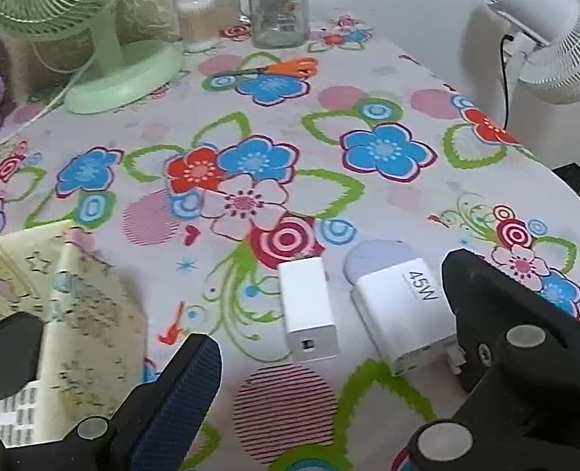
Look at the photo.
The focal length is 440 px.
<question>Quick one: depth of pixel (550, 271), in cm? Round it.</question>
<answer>26 cm</answer>
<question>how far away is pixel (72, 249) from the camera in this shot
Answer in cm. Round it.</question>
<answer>19 cm</answer>
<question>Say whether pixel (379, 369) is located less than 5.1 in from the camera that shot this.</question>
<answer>no</answer>
